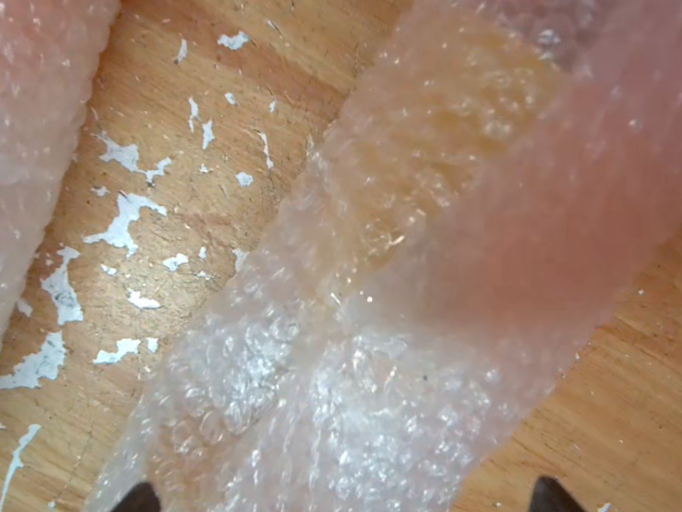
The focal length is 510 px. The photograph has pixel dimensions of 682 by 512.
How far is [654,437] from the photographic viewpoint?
8.86 inches

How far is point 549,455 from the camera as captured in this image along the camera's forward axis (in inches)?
9.00

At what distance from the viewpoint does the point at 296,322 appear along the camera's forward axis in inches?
5.60

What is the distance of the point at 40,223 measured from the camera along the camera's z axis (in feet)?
0.597

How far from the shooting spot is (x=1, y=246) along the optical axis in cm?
16.7

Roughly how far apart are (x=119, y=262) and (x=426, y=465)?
14.3cm

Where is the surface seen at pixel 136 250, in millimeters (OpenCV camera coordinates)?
(-84, -3, 211)

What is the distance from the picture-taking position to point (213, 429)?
0.509 feet

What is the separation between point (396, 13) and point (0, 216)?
0.151m

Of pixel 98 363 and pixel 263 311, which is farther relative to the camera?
pixel 98 363

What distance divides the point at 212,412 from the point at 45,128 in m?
0.100

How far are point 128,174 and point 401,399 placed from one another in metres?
0.137

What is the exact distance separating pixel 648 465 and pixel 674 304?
71 millimetres

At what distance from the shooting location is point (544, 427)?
22.5 cm

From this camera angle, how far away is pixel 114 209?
0.678 feet

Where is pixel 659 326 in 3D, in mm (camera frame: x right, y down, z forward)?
(134, 27, 213)

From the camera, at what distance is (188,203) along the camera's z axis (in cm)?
20.5

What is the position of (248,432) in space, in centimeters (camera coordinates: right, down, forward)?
(-2.6, 4.6, 14.6)

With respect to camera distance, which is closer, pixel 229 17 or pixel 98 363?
pixel 229 17

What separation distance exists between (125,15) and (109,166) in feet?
0.179

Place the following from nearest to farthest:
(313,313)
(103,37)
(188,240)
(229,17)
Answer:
(313,313)
(103,37)
(229,17)
(188,240)

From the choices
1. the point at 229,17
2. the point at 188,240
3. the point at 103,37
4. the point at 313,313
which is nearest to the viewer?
the point at 313,313
